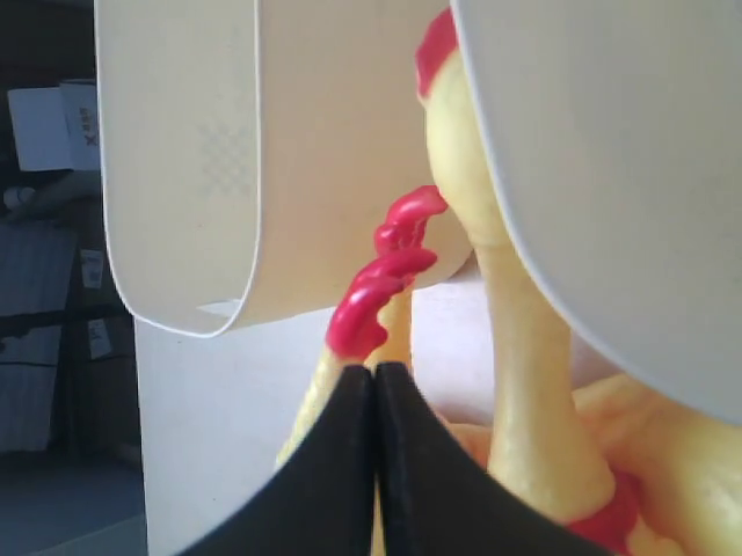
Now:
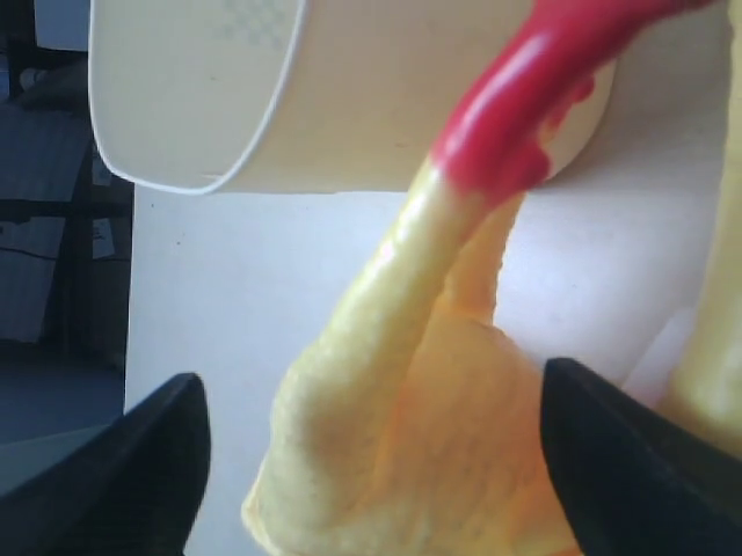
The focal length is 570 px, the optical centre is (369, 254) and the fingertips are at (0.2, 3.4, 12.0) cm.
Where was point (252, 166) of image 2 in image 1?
[241, 317]
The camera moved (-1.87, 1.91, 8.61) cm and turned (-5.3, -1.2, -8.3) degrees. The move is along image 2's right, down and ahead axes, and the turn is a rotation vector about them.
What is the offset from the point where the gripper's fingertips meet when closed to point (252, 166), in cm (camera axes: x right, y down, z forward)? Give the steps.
In image 1: (241, 317)
Lens distortion: small
Without the rotation = (241, 317) rotated by (5.3, 1.2, 8.3) degrees = (250, 246)
Disparity in y = 246 - 166 = 80 px
Pixels from centre = 246 - 254 = -8 px
Depth = (focal length * move down - pixels from centre * move ahead) / disparity = (570 * 1.91 - (-8) * 8.61) / 80 = (1088.7 - (-68.88)) / 80 = 1157.58 / 80 = 14.5 cm
Right of the camera = (x - centre x) * depth / focal length = (252 - 369) * 14.5 / 570 = -3.0 cm
Down from the camera = (y - centre y) * depth / focal length = (166 - 254) * 14.5 / 570 = -2.2 cm
Offset = (right, down, depth) - fingertips = (-3.0, -2.2, 14.5) - (0.2, 3.4, 12.0) = (-3.2, -5.6, 2.5) cm
If I closed now, would that point be between the fingertips? no
